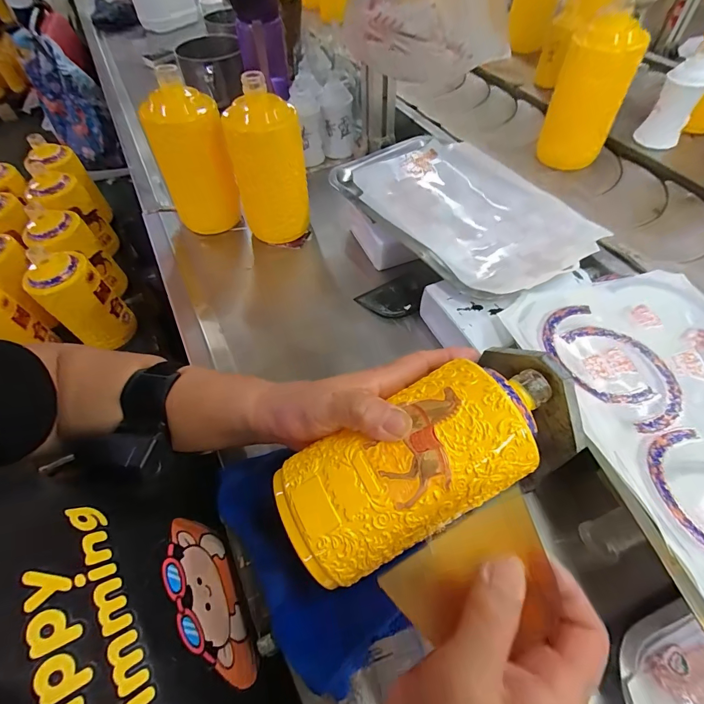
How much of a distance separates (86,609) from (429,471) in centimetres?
19.0

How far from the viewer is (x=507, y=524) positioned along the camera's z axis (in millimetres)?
195

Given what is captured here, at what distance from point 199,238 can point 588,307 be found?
50.3 centimetres

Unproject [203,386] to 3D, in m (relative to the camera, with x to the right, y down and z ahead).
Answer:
(-0.115, 0.026, 0.295)

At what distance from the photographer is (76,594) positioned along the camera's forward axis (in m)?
0.191

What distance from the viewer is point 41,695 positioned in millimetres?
161

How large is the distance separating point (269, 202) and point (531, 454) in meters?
0.449

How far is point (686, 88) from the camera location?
507 mm

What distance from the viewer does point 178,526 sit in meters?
0.283

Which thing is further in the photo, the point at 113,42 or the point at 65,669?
the point at 113,42

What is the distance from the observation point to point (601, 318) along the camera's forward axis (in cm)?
38.5

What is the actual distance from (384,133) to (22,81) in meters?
2.431

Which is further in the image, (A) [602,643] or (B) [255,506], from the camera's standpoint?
(B) [255,506]

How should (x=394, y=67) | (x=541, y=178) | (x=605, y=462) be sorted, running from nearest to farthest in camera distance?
(x=605, y=462), (x=394, y=67), (x=541, y=178)

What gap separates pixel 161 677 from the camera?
201mm

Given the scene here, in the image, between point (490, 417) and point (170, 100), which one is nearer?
point (490, 417)

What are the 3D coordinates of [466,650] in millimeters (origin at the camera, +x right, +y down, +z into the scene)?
(50, 130, 167)

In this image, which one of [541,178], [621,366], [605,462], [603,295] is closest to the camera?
[605,462]

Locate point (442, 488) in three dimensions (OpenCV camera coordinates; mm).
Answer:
(52, 79, 220)

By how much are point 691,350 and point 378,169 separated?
1.401 ft

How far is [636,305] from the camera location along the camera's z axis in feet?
1.298

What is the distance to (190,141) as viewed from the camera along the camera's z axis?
44.2 centimetres

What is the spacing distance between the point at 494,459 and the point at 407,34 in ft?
1.590
